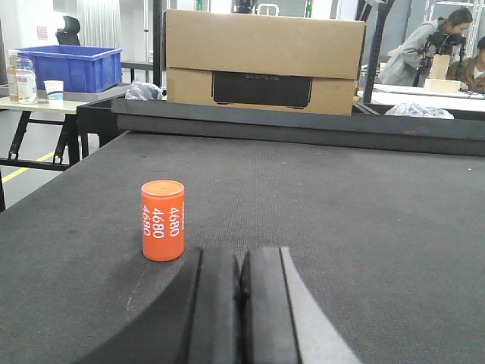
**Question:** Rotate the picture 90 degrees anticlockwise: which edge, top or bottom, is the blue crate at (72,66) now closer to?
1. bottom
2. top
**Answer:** 1. bottom

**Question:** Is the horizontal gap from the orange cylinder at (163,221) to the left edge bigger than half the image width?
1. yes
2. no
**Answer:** 2. no

